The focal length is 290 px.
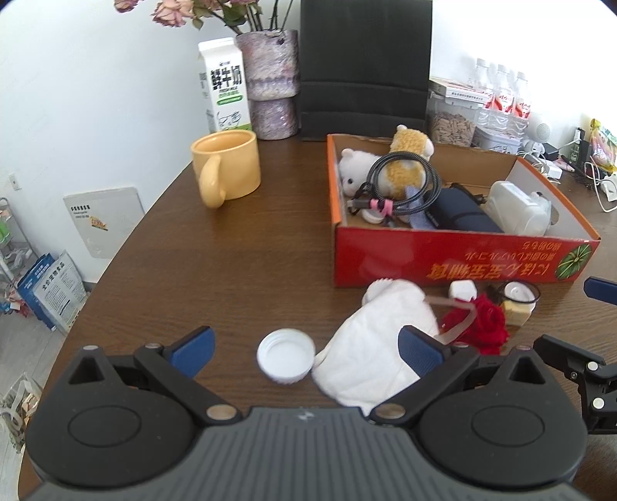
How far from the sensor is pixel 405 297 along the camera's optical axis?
223mm

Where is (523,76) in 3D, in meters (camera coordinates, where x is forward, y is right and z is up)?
(0.447, 0.529, 0.444)

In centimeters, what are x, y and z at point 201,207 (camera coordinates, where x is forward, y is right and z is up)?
(38.5, -14.9, 7.1)

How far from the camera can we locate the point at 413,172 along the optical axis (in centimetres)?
33.3

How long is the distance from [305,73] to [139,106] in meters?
0.487

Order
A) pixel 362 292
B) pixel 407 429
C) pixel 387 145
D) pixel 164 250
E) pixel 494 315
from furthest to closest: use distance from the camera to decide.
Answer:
pixel 387 145, pixel 164 250, pixel 362 292, pixel 494 315, pixel 407 429

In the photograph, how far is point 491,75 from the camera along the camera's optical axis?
47.5cm

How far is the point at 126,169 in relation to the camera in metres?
0.758

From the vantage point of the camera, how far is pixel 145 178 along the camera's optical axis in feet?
2.552

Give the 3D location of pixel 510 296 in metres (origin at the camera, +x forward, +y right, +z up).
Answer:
(0.233, 0.202, -0.039)

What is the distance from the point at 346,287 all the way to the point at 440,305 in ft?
0.288

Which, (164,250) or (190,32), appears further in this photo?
(190,32)

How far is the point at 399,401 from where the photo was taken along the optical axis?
6.3cm

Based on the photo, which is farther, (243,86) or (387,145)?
(243,86)

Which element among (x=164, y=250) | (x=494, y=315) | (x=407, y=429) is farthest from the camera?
(x=164, y=250)

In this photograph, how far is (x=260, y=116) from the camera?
54.5 cm

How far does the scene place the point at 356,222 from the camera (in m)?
0.338

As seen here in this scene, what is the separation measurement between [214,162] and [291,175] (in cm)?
14.5

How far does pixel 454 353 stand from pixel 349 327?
123 mm

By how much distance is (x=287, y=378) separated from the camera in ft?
0.612

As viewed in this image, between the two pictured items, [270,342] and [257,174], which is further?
[257,174]

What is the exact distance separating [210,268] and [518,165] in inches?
19.24

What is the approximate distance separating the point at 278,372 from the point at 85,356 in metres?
0.139
